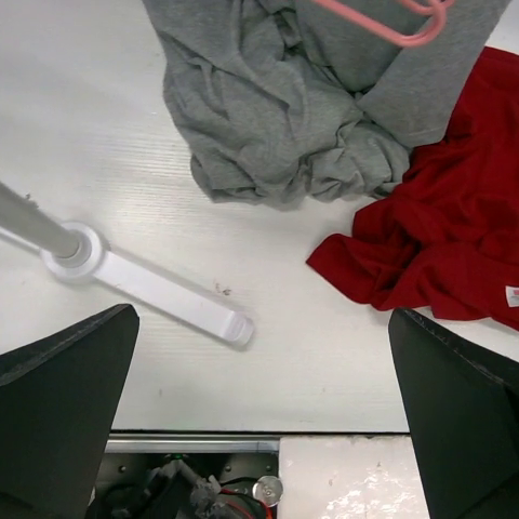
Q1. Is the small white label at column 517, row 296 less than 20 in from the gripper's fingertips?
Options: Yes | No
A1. Yes

